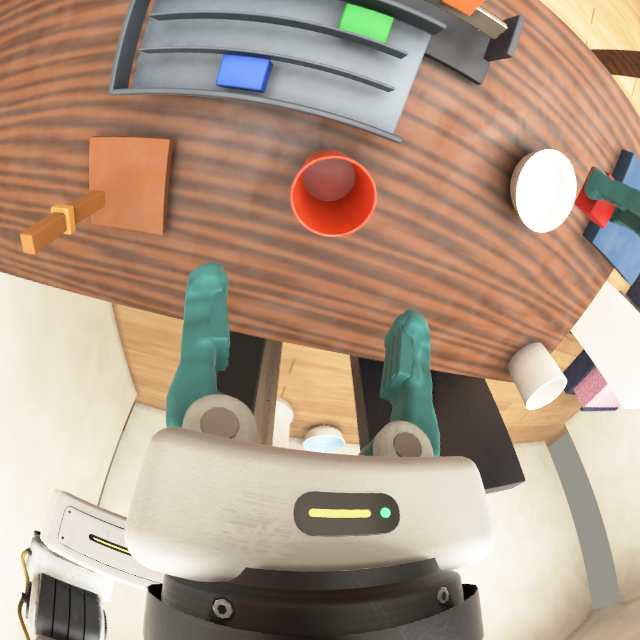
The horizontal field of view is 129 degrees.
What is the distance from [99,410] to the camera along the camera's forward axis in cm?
125.3

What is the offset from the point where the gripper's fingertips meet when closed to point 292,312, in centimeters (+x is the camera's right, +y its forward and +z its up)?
(-3.6, 28.3, 0.5)

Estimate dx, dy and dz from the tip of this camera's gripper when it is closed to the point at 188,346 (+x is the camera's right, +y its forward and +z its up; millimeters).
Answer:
(-36, -46, -14)

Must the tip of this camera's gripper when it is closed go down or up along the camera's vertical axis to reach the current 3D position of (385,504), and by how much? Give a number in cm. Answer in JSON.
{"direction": "down", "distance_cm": 3.9}

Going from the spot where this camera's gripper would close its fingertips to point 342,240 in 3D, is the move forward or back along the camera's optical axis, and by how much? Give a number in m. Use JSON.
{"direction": "forward", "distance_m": 0.213}

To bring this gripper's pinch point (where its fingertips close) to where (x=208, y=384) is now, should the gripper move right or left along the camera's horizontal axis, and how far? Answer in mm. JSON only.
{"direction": "left", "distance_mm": 26}

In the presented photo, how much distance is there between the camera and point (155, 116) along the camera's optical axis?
0.731 feet

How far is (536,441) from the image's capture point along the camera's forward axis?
9.172 feet

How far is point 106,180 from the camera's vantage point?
0.809 ft

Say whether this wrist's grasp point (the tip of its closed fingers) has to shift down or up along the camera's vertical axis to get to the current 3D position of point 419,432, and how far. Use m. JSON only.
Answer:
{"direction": "down", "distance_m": 0.039}

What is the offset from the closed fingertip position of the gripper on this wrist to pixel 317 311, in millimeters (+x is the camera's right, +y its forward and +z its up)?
(0, 282, 6)

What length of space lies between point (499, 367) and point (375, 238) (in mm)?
402

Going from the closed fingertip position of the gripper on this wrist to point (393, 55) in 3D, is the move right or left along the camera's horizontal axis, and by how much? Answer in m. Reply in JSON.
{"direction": "right", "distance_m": 0.063}

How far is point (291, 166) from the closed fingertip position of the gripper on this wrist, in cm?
22.4

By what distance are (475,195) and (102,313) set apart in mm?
1637

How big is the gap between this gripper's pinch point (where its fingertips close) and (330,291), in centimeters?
26.3

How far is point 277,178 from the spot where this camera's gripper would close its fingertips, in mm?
225

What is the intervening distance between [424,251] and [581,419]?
3.945 m

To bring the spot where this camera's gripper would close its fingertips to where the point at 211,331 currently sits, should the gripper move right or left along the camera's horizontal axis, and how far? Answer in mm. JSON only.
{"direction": "left", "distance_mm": 30}

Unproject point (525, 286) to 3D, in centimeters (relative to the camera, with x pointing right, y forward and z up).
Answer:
(33.5, 37.6, 5.5)
